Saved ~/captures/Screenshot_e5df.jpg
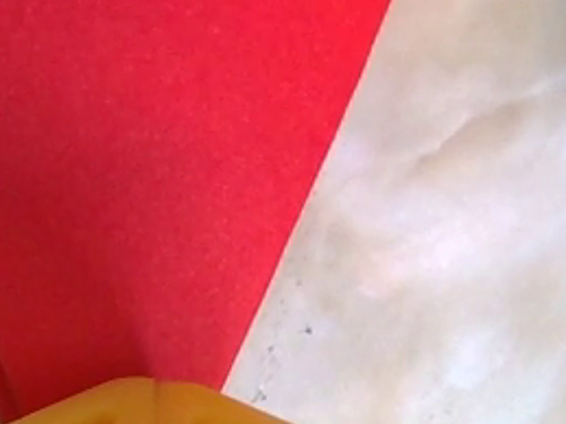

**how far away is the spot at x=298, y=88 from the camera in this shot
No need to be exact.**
10 centimeters.

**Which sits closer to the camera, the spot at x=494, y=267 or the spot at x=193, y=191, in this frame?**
The spot at x=193, y=191.

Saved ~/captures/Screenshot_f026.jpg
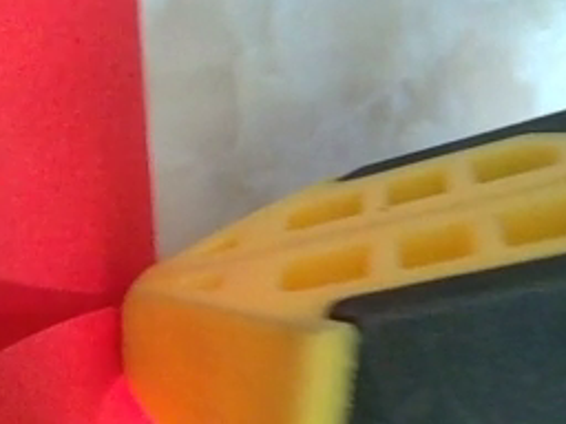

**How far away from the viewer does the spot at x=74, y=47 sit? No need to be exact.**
11 centimeters.

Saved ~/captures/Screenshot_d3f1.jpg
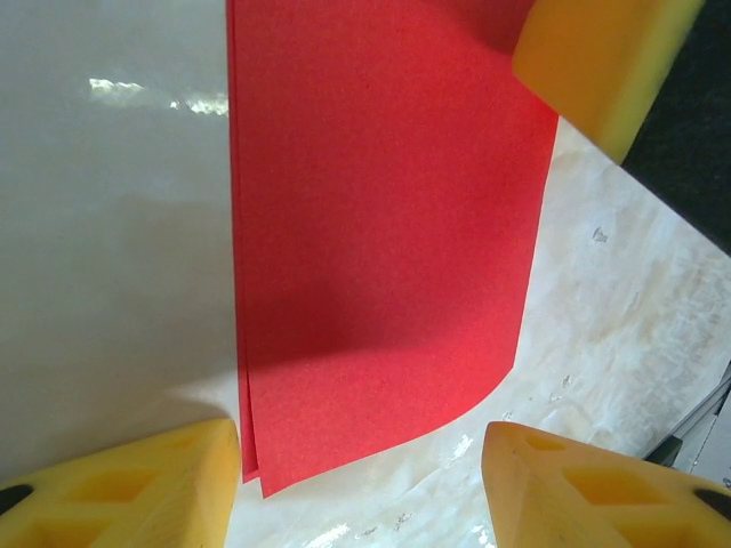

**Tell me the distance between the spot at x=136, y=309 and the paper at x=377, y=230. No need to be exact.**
5 centimeters.

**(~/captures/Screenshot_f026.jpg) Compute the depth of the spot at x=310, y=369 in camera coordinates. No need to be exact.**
8 centimeters.

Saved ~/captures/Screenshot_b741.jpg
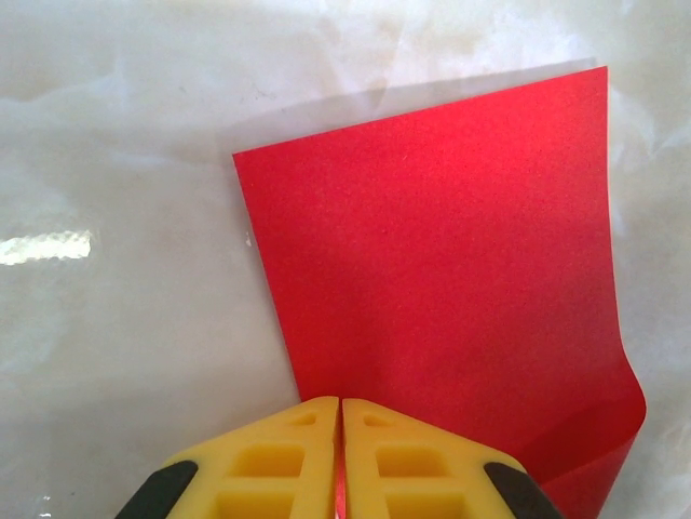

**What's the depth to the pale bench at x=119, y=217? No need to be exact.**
7 centimeters.

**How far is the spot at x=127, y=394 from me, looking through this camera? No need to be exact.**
8 centimeters.

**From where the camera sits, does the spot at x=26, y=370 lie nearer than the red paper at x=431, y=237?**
Yes.

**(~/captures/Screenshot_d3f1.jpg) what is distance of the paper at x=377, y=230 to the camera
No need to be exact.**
10 centimeters.

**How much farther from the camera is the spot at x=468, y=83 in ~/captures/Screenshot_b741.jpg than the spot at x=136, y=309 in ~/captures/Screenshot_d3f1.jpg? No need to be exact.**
2 centimeters.

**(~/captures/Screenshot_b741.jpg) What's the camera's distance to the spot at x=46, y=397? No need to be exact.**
7 centimeters.

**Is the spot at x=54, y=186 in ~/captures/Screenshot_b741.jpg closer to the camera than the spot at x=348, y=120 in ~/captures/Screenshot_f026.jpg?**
Yes.

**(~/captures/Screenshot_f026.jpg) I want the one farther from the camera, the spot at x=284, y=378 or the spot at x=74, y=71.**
The spot at x=74, y=71.

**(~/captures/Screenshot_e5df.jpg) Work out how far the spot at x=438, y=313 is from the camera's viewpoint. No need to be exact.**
12 centimeters.

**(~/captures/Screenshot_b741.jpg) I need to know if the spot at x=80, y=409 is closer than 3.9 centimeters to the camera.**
No.

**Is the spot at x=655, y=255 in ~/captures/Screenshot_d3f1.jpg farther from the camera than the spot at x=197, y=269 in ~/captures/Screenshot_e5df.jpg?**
Yes.

